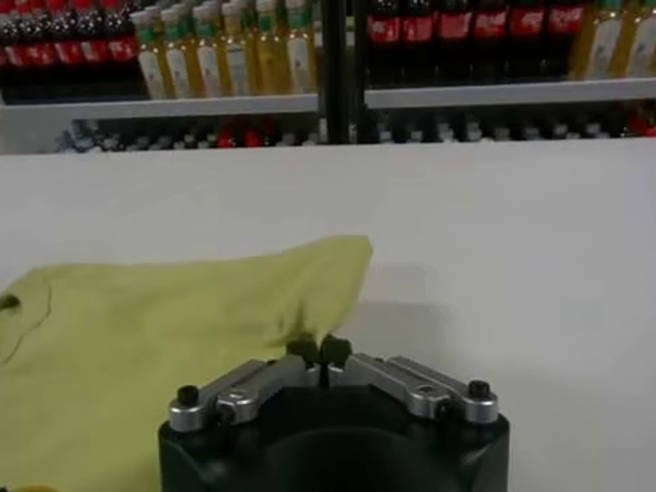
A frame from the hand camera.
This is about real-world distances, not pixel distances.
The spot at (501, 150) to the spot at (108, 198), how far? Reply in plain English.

They're about 44 cm apart.

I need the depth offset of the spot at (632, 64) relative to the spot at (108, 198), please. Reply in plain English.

Close to 45 cm.

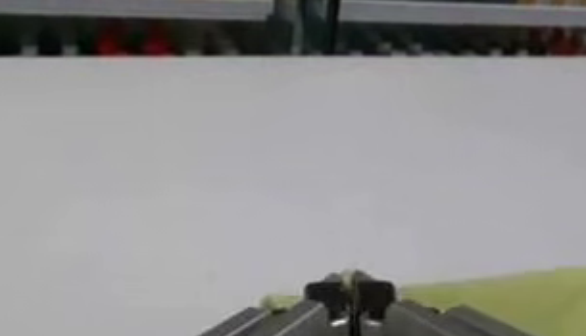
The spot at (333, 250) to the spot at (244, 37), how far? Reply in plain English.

They're about 95 cm apart.

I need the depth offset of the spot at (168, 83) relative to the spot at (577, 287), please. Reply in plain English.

Close to 20 cm.

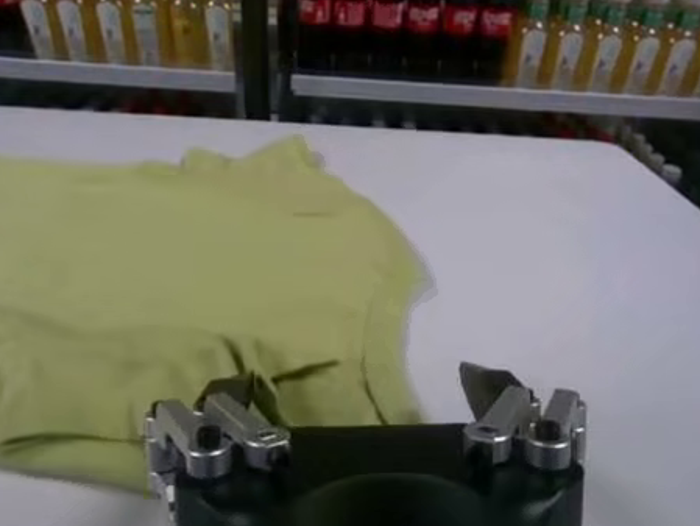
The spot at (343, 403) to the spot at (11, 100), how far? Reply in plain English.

They're about 138 cm apart.

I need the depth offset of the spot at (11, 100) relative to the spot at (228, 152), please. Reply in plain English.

Close to 74 cm.

